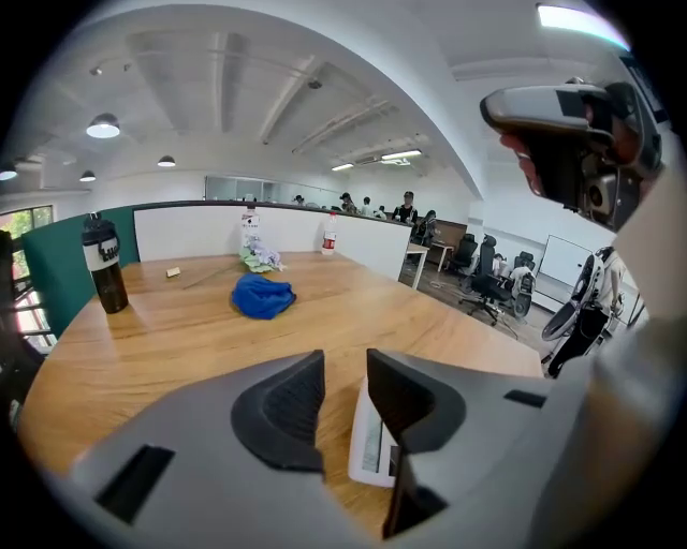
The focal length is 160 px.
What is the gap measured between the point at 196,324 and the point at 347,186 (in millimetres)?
6454

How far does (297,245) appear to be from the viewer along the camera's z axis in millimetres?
799

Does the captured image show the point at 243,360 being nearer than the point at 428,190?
Yes

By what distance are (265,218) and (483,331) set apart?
885 millimetres

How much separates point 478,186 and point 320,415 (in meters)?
4.146

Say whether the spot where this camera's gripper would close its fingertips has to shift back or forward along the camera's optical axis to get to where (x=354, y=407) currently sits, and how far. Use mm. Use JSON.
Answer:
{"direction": "forward", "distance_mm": 54}

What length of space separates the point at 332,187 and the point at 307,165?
1.192 metres

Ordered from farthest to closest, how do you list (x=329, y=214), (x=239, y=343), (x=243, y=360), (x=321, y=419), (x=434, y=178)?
(x=434, y=178) > (x=329, y=214) > (x=239, y=343) > (x=243, y=360) > (x=321, y=419)

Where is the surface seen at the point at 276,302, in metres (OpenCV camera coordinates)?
(-0.132, 0.059, 0.308)

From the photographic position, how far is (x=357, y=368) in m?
0.225

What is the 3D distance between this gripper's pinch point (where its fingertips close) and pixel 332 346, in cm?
16.8

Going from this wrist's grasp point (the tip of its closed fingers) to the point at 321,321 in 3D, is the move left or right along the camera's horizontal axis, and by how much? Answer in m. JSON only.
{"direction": "left", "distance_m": 0.051}

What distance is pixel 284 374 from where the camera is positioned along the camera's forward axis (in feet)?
0.234

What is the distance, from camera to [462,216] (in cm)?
361.0

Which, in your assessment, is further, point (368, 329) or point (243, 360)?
point (368, 329)

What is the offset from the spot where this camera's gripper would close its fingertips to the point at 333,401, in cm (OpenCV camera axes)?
(-1.9, 10.5, 5.9)

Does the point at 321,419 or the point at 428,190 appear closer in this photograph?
the point at 321,419

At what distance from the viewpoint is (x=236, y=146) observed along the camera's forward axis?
3.620 m

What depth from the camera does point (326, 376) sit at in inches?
7.99

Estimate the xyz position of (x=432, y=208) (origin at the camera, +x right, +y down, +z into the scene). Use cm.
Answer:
(259.5, -189.6, 416.6)

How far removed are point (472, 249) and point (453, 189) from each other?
1.777 m

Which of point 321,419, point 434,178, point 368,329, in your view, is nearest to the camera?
point 321,419

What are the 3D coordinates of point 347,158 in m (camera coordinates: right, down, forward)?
(0.154, -3.814, 4.664)

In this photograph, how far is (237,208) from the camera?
573 mm

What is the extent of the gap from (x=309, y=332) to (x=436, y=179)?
5406 mm

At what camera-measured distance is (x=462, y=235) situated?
12.180ft

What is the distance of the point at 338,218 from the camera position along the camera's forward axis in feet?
2.900
